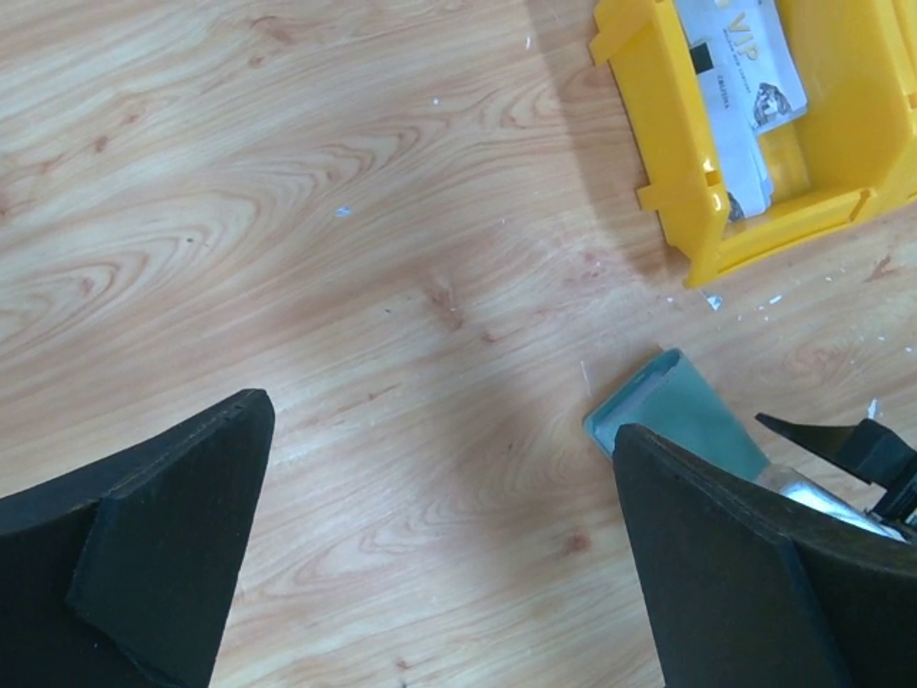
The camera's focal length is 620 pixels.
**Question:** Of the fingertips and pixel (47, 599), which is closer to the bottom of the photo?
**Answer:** Pixel (47, 599)

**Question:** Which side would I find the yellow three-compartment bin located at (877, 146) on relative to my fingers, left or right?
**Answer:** Right

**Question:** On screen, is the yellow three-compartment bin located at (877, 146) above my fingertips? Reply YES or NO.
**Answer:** YES

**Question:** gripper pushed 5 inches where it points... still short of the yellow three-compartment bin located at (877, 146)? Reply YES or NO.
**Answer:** YES

